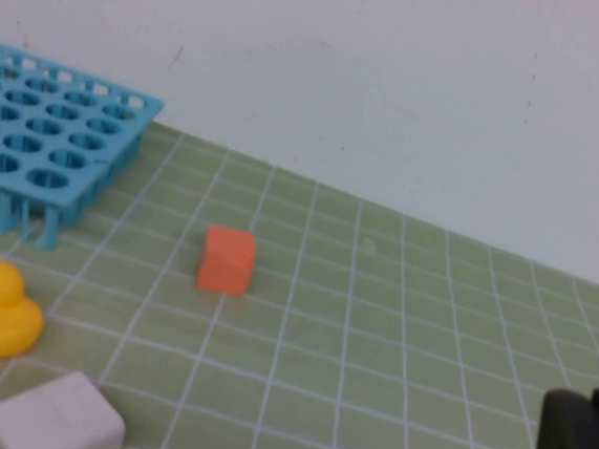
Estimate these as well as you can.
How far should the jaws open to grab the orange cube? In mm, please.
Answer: About 38 mm.
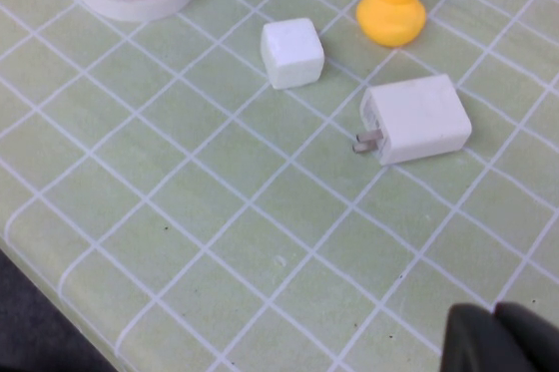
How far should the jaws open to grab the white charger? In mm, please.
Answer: About 60 mm.
